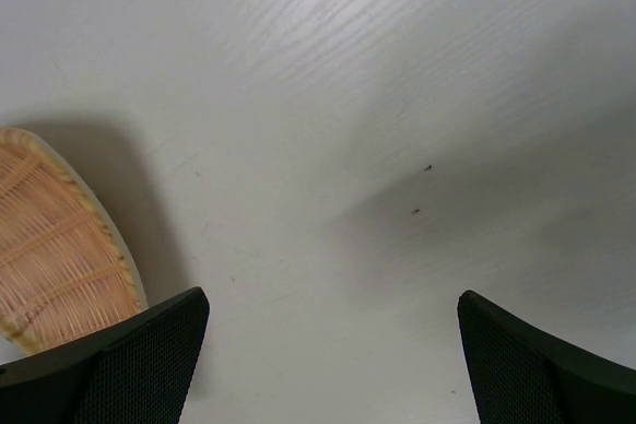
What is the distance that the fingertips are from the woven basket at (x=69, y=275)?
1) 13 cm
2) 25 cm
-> 2)
